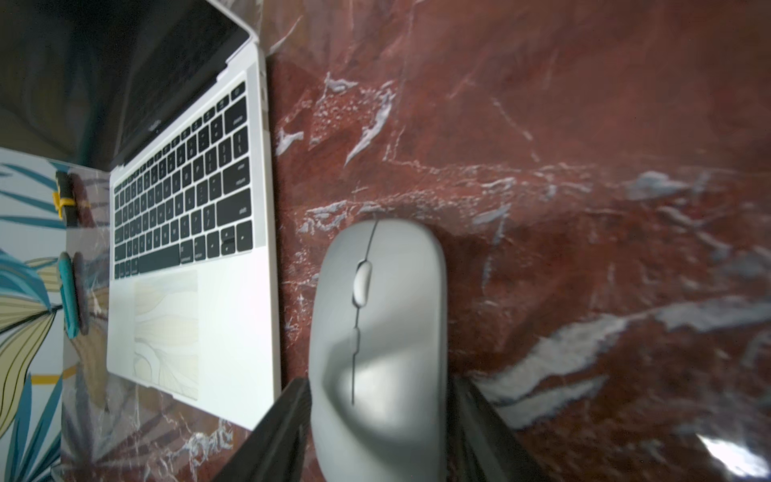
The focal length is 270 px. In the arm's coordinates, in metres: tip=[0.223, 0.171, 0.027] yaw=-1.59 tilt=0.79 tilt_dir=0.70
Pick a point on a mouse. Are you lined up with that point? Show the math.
Mouse: pixel (378, 317)
Spot straight below the gripper: (380, 391)
Gap right in the image ~ 0.002 m
Gap up in the image ~ 0.025 m
Image right, in the arm's axes = (cos(yaw), sin(yaw)) = (cos(-1.59), sin(-1.59)) = (-0.019, -1.000)
Image up, in the arm's axes = (-sin(yaw), cos(yaw)) = (1.000, -0.019)
Move = gap right * image right + gap up * image up = 0.002 * (-0.019, -1.000) + 0.025 * (1.000, -0.019) = (0.025, -0.002) m
Target = tip + move = (0.223, 0.171) + (0.025, -0.002) = (0.248, 0.169) m
Distance to move = sqrt(0.025**2 + (-0.002)**2) = 0.025 m
Lined up (within 0.02 m)? 0.025 >= 0.02, so no
